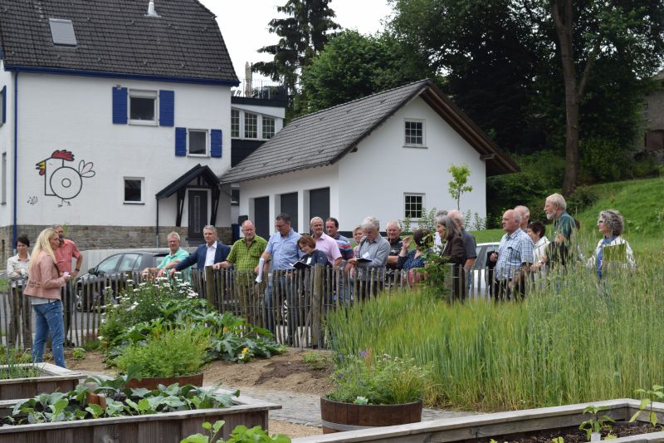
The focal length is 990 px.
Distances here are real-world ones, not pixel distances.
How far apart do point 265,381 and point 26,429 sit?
532cm

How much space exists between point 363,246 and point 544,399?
5.80m

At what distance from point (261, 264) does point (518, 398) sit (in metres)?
6.58

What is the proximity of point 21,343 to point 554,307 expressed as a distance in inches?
368

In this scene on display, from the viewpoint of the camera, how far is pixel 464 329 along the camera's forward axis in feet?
26.9

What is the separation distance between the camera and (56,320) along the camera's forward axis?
11.5m

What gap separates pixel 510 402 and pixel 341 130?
26.6m

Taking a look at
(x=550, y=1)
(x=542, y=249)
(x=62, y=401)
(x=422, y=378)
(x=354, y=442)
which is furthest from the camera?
(x=550, y=1)

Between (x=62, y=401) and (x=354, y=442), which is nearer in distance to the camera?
(x=354, y=442)

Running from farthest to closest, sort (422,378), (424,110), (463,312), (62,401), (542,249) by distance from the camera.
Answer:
(424,110) > (542,249) > (463,312) > (422,378) > (62,401)

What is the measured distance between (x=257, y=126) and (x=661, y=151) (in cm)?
2037

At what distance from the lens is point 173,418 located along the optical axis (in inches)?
217

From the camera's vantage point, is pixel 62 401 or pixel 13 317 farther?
pixel 13 317

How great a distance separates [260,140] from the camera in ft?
139

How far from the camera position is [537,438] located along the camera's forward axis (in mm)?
5586

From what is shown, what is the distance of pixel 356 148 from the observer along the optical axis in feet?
107

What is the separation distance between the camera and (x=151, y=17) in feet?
130

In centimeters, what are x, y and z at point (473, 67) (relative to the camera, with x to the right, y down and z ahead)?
(705, -765, 4912)

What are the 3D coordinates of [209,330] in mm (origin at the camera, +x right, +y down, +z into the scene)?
(-1347, 1196, 10844)

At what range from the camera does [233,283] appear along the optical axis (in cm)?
1391

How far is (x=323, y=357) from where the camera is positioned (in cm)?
1110

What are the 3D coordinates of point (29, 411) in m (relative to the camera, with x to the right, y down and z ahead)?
(-1.76, 1.10, 5.73)

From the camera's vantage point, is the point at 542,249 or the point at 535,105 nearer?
the point at 542,249
